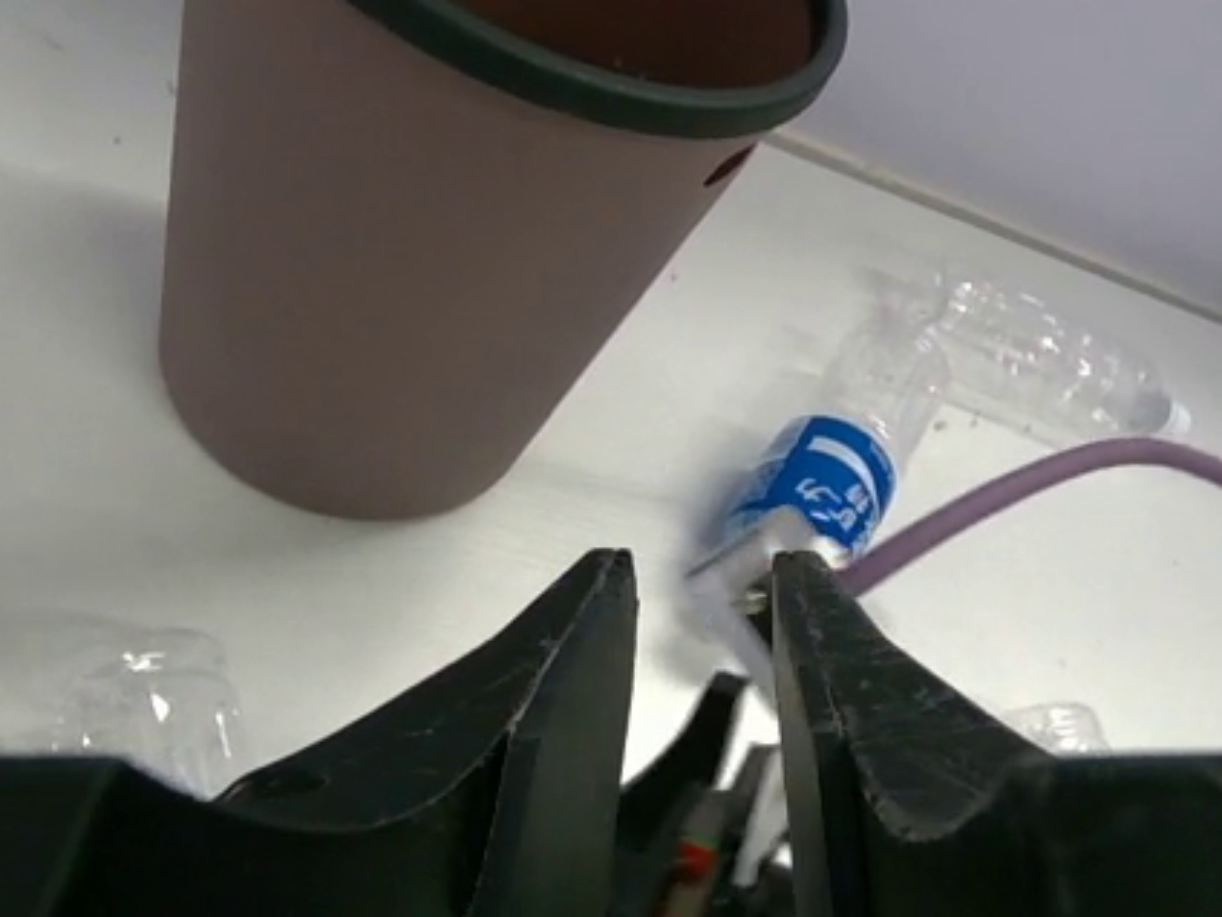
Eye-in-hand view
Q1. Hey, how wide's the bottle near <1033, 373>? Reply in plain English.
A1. The real width of the bottle near <1033, 373> is roughly 7.6 cm.

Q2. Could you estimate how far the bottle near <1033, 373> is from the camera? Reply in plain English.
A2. The depth at the bottle near <1033, 373> is 70.7 cm.

